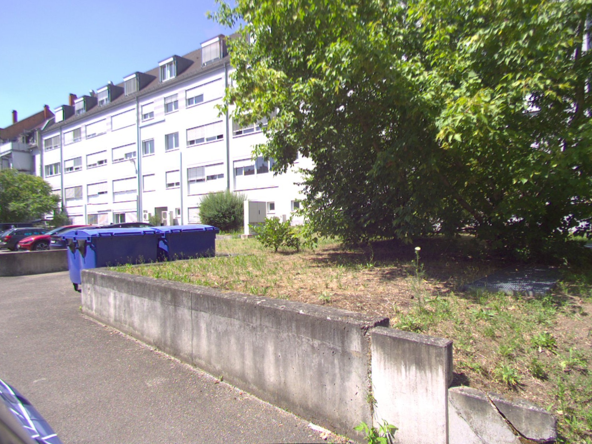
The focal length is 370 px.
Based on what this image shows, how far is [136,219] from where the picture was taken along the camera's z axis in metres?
34.4

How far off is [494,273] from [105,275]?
5.11 m

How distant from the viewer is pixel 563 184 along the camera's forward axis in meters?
4.31

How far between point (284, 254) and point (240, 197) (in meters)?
14.3

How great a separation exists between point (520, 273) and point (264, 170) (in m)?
26.4

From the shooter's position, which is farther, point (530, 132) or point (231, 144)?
point (231, 144)

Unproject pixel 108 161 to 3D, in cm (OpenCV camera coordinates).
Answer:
(-1830, -582, 3708)

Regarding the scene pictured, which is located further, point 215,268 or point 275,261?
point 275,261

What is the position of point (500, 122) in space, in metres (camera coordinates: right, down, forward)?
(1.89, -0.89, 3.34)

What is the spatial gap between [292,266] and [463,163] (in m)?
2.79

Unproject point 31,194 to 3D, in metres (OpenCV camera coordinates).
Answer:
(-28.01, -2.90, 40.48)

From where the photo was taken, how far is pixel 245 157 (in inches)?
1022

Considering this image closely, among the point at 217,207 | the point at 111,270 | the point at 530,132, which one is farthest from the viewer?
the point at 217,207

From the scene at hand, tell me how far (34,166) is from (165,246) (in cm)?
5145

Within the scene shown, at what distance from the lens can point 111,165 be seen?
36.8m

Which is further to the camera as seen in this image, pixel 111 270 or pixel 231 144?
pixel 231 144

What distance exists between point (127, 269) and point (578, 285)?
5717mm

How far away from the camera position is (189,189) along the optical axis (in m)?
29.9

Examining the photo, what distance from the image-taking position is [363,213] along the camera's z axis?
20.3ft

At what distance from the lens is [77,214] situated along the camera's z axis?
41151 mm

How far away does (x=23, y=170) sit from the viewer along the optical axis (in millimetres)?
47473

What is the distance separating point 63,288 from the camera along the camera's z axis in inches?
353

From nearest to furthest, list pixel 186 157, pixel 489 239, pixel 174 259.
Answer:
pixel 489 239
pixel 174 259
pixel 186 157
